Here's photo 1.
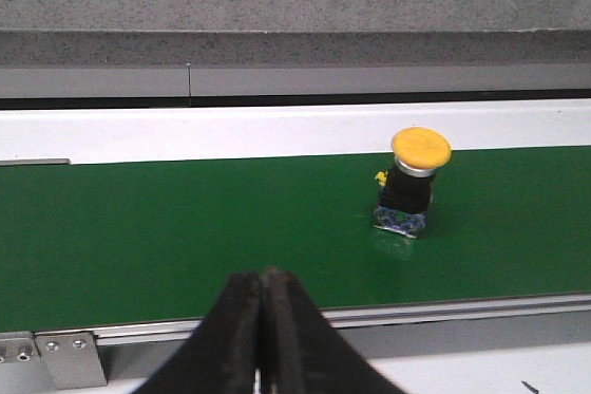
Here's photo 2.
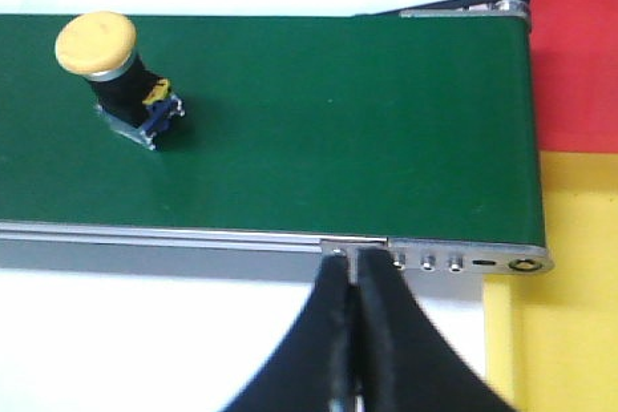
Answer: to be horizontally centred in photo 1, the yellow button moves left.
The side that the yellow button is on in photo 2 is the left.
